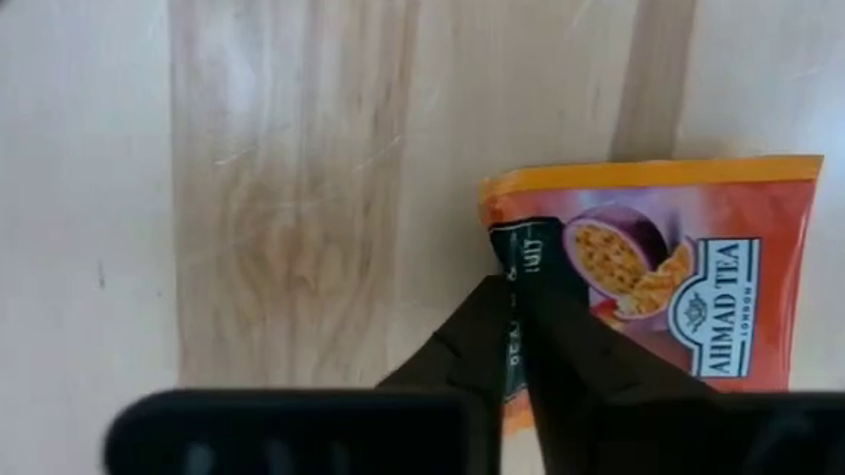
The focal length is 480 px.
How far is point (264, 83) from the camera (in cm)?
9.0
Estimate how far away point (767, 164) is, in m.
0.09
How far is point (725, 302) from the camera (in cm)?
9.9
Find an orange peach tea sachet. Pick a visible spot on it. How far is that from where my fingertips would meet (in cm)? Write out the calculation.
Where the fingertips would meet: pixel (516, 298), depth ≈ 11.0 cm
Orange peach tea sachet: pixel (665, 240), depth ≈ 9.6 cm
Forward = object depth − fingertip depth = 9.6 − 11.0 = -1.4 cm
Right of the fingertips ≈ 2.9 cm
Down from the fingertips ≈ -1.4 cm
Total distance = √(forward² + right² + down²) = √((-1.4)² + 2.9² + (-1.4)²) = 3.5 cm
